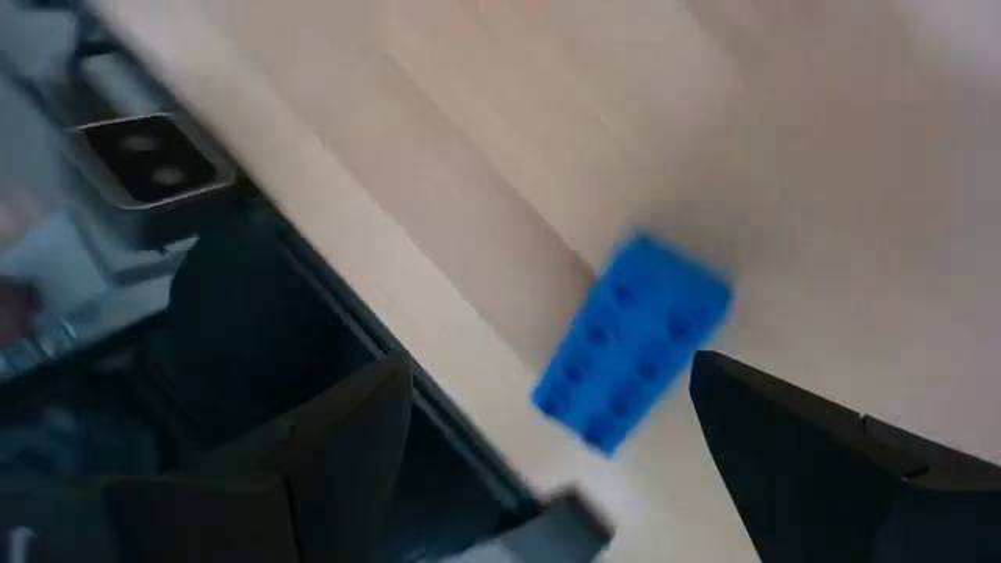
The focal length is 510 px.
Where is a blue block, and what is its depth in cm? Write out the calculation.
Position in the image: (635, 363)
Opposite edges: (580, 308), (678, 376)
Size in pixels = √((678 − 580)² + (376 − 308)²) = 119 px
Real size ≈ 3.4 cm
Depth = focal length × real size ÷ size in pixels = 510 × 3.4 ÷ 119 = 14.6 cm
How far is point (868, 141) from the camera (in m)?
0.116
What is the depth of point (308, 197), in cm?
22.7
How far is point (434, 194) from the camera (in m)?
0.189
